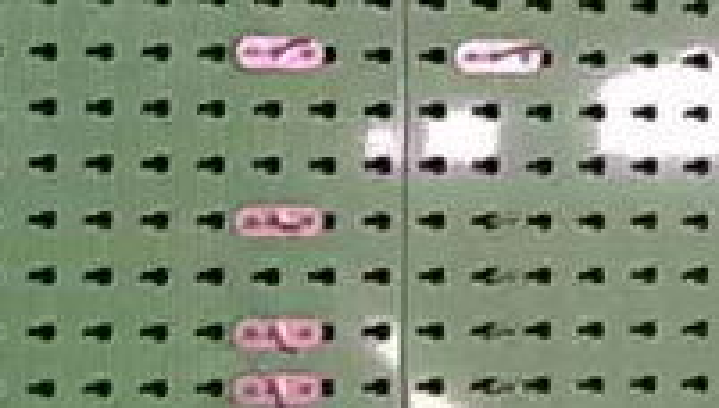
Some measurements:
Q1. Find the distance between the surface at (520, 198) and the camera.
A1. roughly 80.9 cm

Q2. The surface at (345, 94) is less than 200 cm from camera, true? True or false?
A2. true

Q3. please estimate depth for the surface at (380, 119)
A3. roughly 77.5 cm

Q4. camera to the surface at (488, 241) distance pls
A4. roughly 80.5 cm

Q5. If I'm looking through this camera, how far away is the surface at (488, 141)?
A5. roughly 79.9 cm

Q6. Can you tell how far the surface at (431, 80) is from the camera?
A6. roughly 78.4 cm

